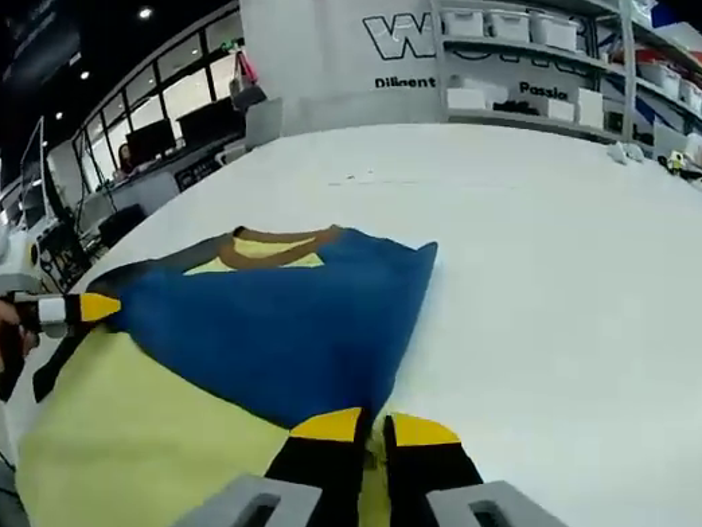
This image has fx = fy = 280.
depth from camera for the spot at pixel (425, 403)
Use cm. I'd say 12.8 centimeters.
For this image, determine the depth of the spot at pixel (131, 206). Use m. Roughly 1.855 meters.
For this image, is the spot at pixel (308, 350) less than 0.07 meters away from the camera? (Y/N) N
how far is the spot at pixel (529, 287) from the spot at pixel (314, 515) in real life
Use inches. Somewhere around 8.0 inches.
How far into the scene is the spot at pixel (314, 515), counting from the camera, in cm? Maybe 4.5 centimeters.
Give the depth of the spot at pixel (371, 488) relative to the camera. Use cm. Depth: 9.5 centimeters.
